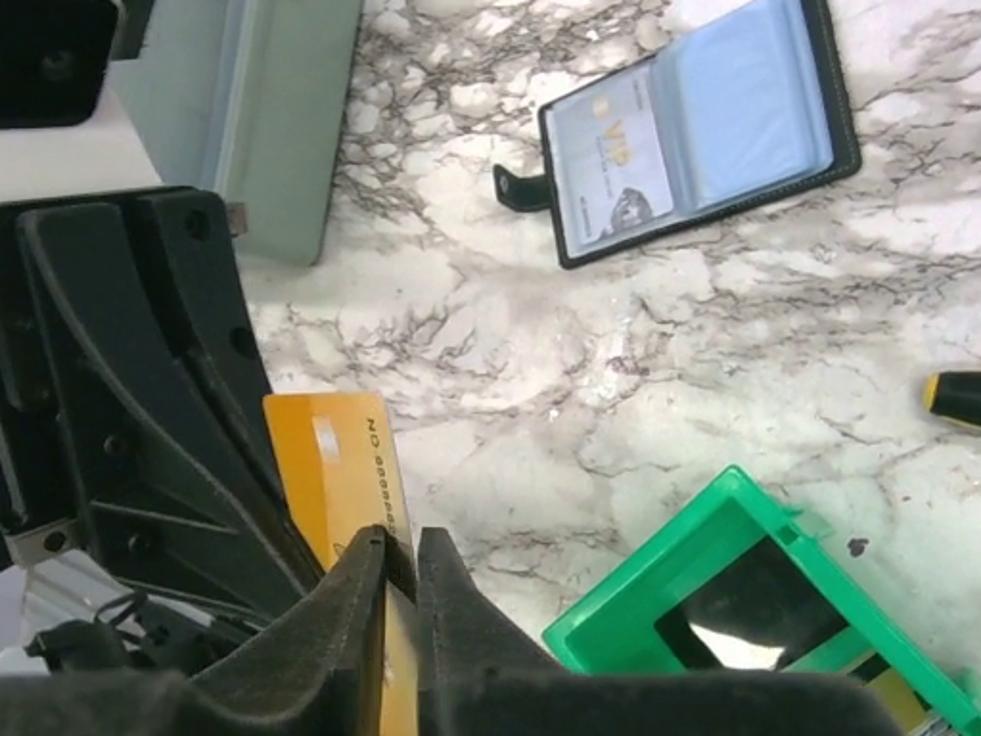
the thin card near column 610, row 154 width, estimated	0.061 m
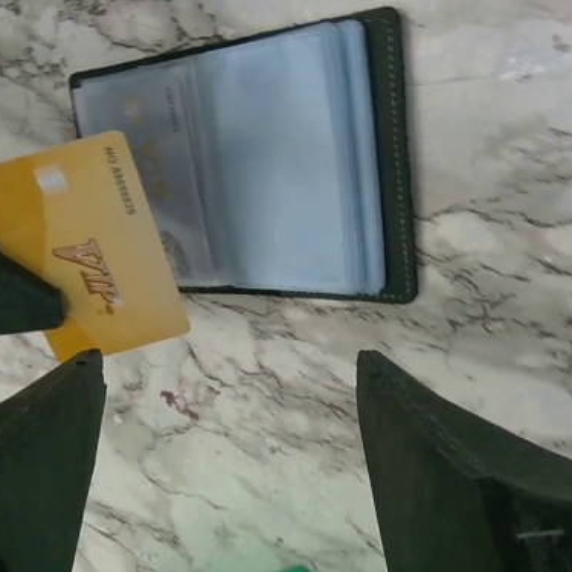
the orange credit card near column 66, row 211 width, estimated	0.047 m
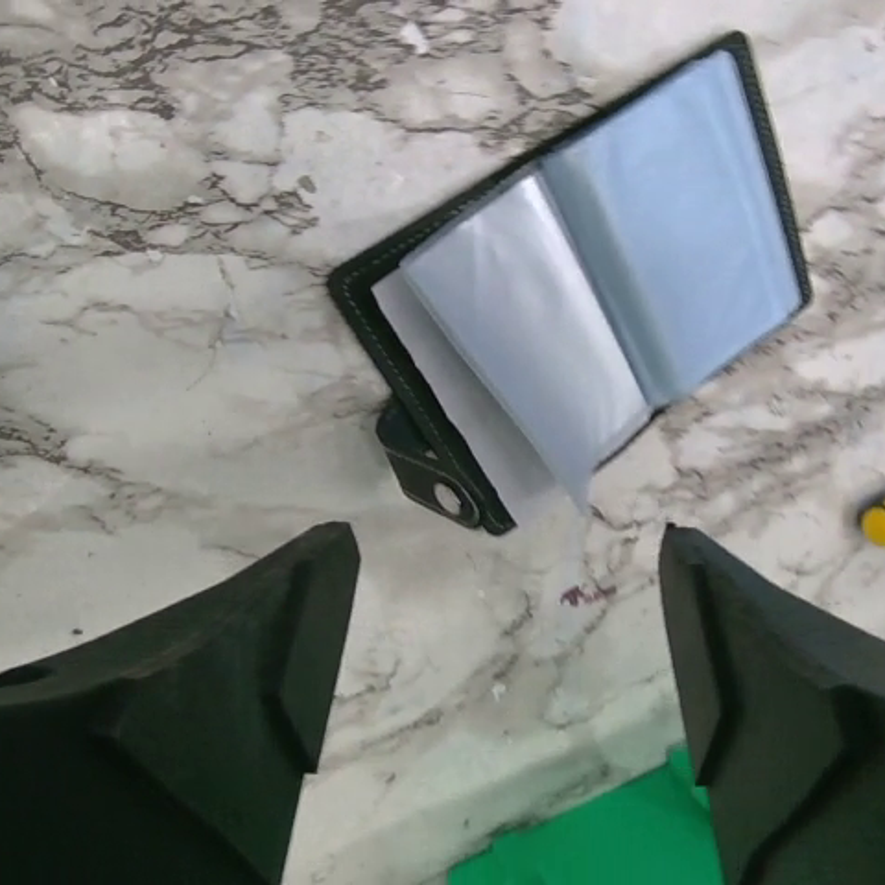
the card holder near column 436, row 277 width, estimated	0.098 m
